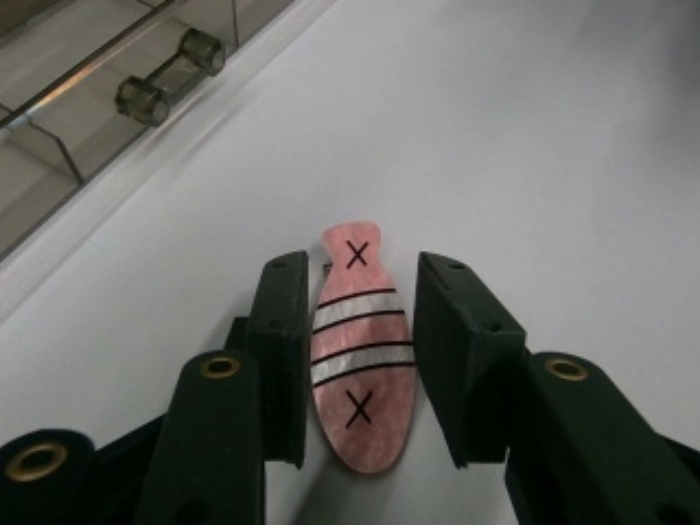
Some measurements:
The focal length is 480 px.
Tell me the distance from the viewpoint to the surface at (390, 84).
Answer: about 16 centimeters
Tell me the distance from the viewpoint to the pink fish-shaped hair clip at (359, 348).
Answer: about 11 centimeters
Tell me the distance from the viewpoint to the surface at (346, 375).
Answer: about 10 centimeters
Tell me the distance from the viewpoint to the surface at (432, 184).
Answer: about 14 centimeters
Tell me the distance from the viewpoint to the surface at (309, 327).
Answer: about 11 centimeters
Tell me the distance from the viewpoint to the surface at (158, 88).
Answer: about 12 centimeters
